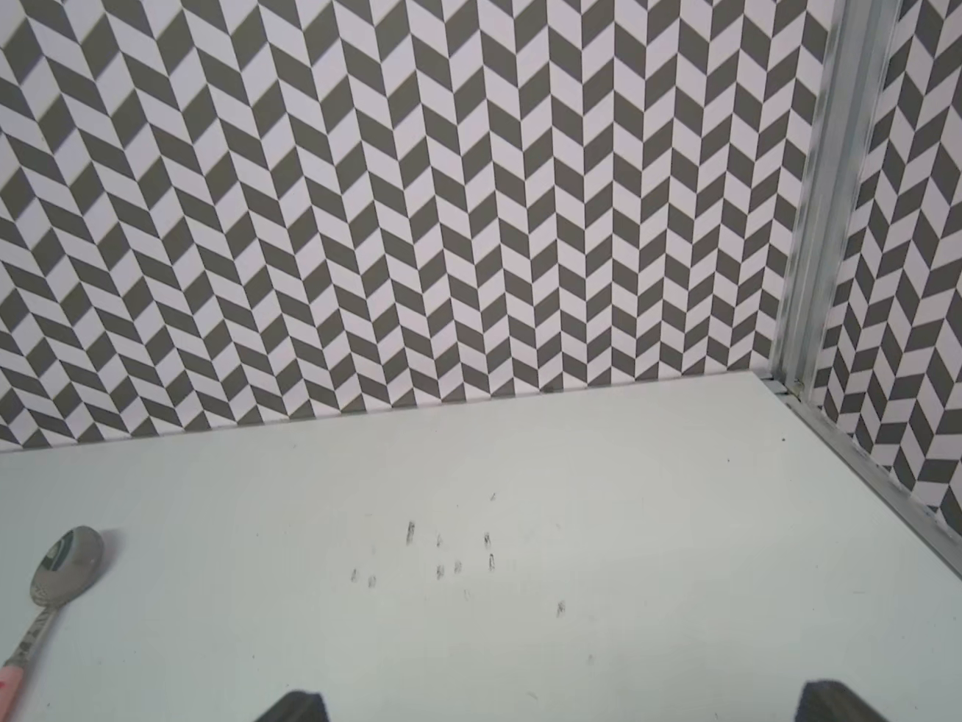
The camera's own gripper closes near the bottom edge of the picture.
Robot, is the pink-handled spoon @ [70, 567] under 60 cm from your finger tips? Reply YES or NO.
YES
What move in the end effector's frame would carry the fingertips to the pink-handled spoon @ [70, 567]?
left by 26.7 cm, down by 11.6 cm and forward by 15.7 cm
